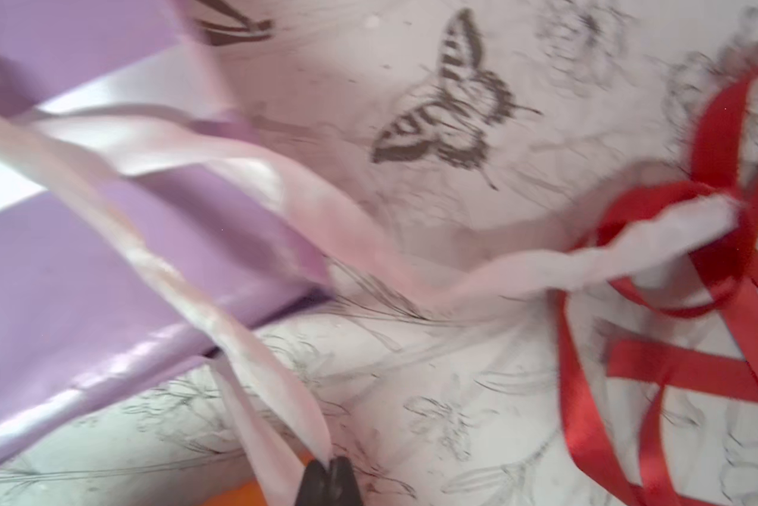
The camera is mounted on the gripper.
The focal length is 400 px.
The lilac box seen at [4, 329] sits 9.6 centimeters from the gripper's fingertips.
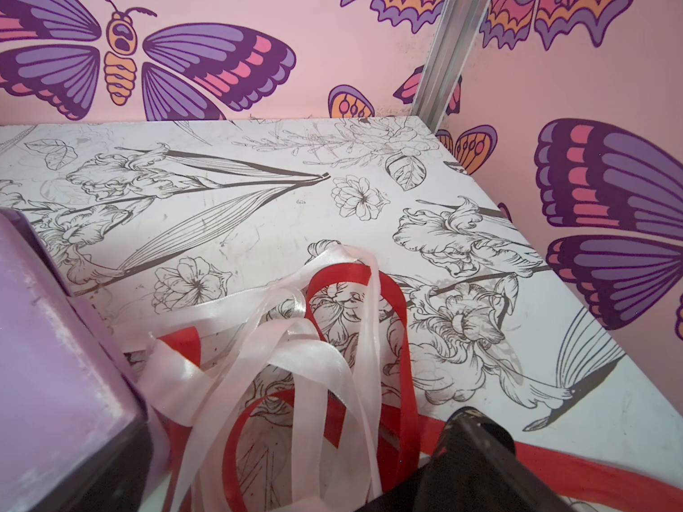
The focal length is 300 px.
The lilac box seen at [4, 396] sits 9.1 centimeters from the gripper's fingertips.
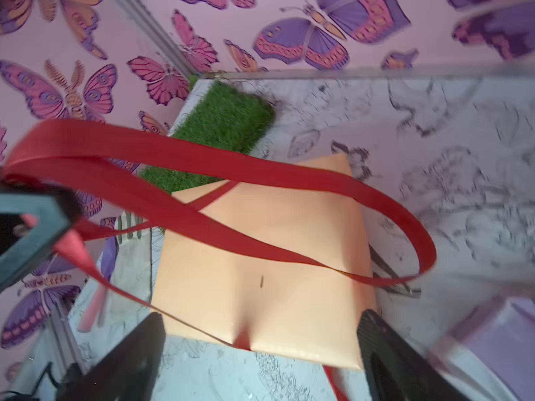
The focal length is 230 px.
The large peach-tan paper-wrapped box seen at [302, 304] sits 10.3 centimeters from the gripper's fingertips.
